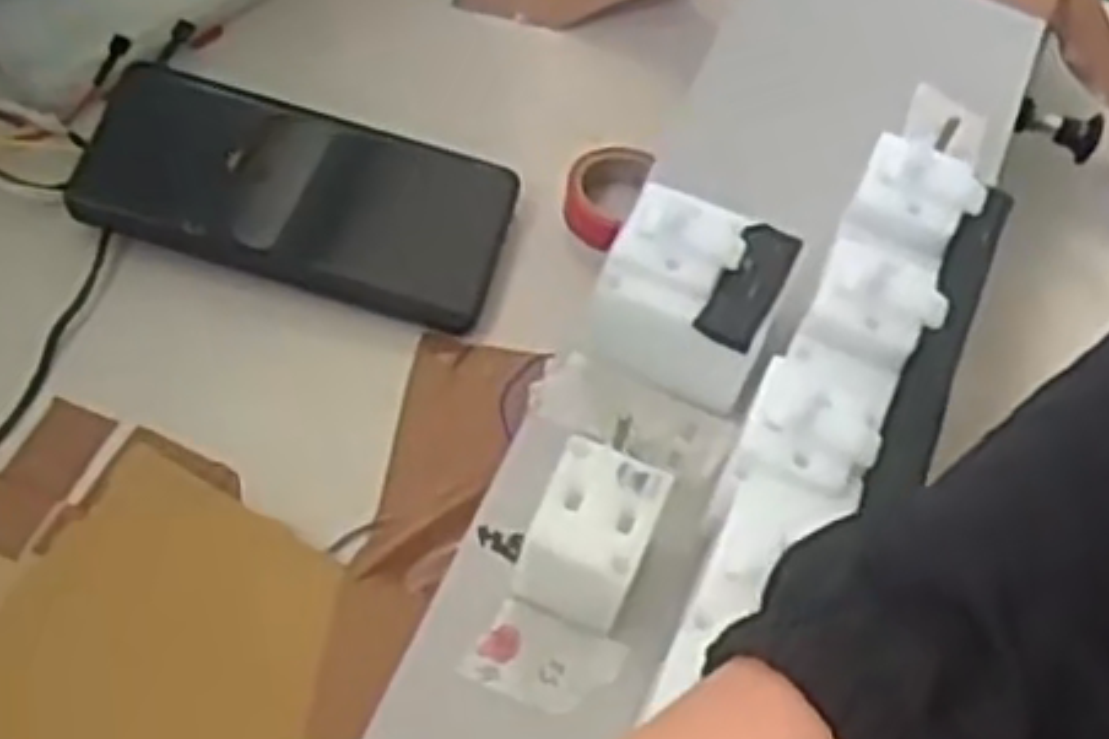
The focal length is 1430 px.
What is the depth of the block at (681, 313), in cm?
43.5
